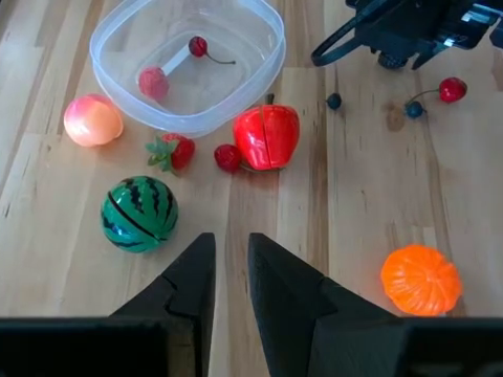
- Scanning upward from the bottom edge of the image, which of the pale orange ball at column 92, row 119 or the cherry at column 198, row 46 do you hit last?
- The cherry.
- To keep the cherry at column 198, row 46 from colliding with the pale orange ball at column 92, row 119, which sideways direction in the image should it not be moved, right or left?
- Left.
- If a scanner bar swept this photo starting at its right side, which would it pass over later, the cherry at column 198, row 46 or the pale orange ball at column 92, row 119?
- The pale orange ball.
